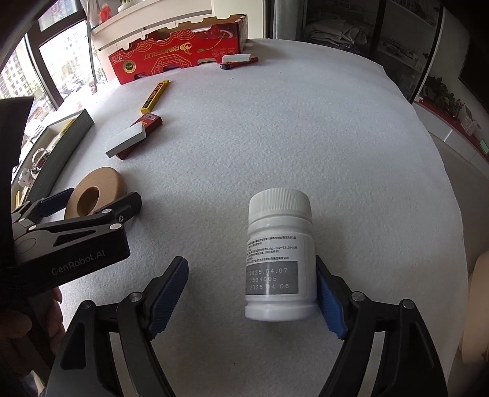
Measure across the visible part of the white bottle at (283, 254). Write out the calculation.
Actual span: about 3.6 cm
Endpoints: (246, 254), (314, 254)
Apparent span = 314 - 246 = 68 px
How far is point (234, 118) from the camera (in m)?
0.189
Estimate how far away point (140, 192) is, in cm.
15.1
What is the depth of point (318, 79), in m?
0.240
